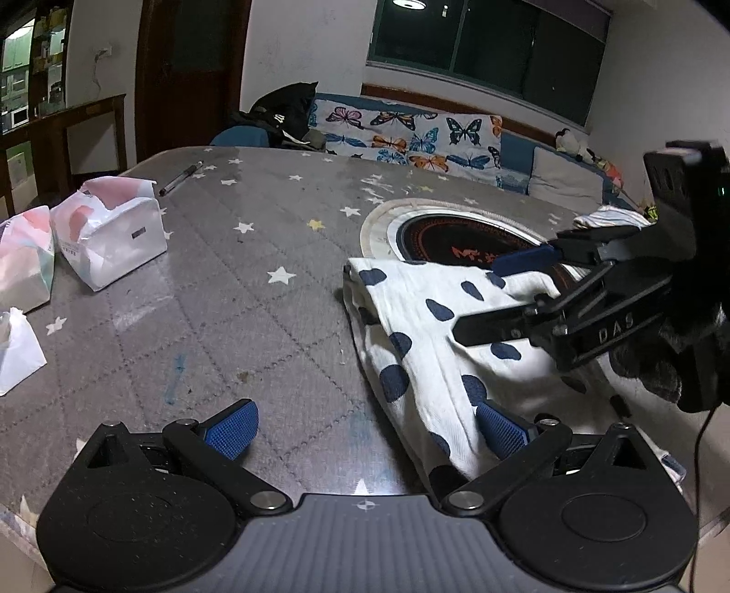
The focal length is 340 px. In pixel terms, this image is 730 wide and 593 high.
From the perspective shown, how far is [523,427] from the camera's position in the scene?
104 millimetres

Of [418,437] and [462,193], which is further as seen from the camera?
[462,193]

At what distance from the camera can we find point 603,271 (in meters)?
0.152

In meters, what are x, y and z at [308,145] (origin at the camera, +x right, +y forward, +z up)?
(-0.290, 1.483, 0.852)

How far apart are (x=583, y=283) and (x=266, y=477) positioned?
187mm

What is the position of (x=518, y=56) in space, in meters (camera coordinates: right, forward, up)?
(1.280, 2.034, 2.258)

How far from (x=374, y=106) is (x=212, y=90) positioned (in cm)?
118.4

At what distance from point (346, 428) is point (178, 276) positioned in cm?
19.0

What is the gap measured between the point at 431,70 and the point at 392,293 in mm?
2840

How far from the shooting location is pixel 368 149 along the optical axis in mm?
1736

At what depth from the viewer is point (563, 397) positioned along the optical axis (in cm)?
18.7

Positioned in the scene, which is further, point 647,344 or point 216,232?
point 216,232

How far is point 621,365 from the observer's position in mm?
172

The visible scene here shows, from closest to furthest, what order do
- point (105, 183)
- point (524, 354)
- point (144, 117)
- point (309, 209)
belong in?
point (524, 354) < point (105, 183) < point (309, 209) < point (144, 117)

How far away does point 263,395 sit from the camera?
0.184 meters

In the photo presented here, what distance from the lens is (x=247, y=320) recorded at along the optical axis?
0.227 meters

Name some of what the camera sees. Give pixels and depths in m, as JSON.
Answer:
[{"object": "butterfly cushions", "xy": [411, 137], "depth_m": 1.737}, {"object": "round black burner", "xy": [461, 242], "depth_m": 0.394}, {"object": "folded cloth", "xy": [424, 338], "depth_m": 0.186}]

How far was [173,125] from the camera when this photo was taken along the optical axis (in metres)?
1.905
